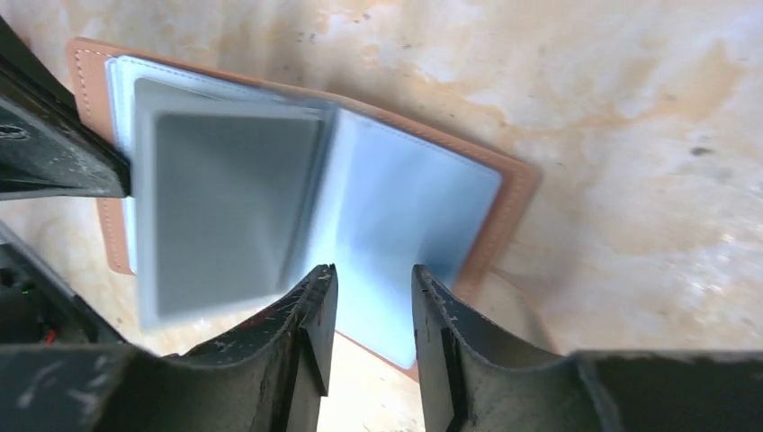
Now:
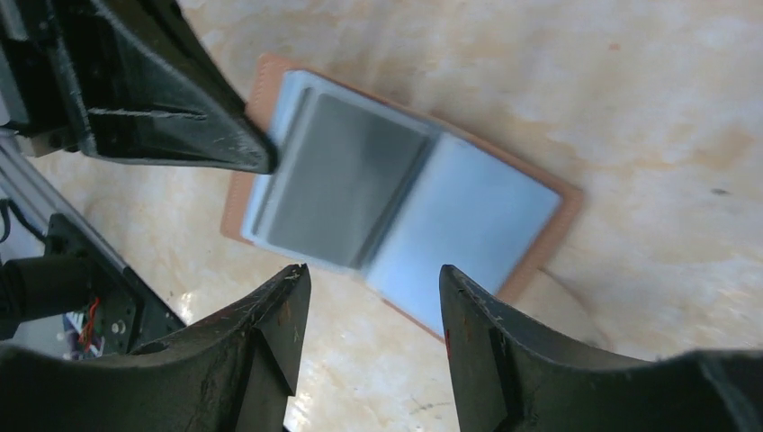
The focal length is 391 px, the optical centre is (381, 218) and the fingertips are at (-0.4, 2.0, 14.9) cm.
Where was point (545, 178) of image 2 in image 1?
[477, 153]
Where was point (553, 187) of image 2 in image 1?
[489, 163]
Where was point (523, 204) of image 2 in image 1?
[457, 189]
